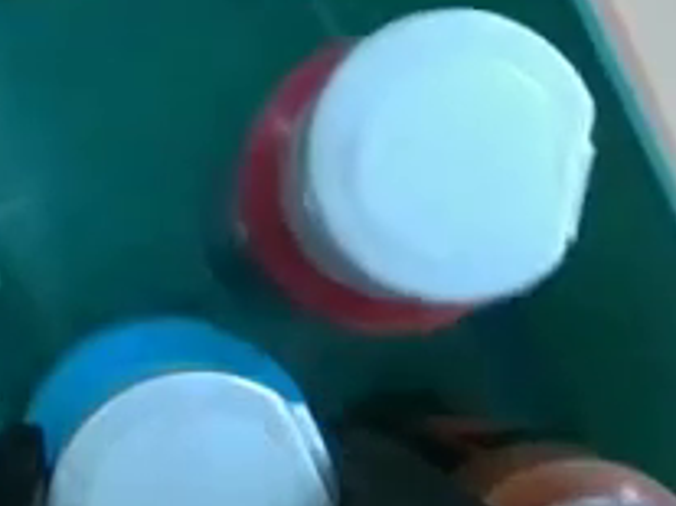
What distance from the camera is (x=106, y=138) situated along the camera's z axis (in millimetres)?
194

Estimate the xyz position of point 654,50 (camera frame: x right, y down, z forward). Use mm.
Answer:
(57, -37, 216)

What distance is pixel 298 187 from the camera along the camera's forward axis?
106mm

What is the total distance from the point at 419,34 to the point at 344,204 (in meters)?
0.017

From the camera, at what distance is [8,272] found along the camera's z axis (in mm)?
189

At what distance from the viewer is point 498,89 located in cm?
10.2

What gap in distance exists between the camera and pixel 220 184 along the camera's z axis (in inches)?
7.74

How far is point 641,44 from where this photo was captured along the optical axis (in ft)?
0.709

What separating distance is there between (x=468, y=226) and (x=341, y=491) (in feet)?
0.087

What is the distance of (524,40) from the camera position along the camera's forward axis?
102mm

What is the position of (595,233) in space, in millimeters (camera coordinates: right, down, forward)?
(36, -3, 166)

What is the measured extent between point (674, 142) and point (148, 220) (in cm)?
9.9

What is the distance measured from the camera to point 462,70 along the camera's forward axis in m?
0.101

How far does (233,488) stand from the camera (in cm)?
9.4

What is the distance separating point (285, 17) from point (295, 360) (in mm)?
63

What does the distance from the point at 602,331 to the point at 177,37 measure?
89 mm

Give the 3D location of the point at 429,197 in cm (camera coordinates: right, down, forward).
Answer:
(0.8, -0.5, 10.0)
